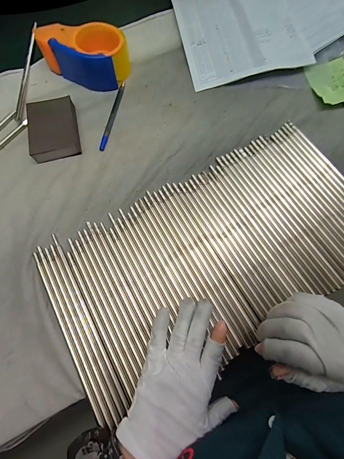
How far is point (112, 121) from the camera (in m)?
0.377
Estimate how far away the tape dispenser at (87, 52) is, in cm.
38.3
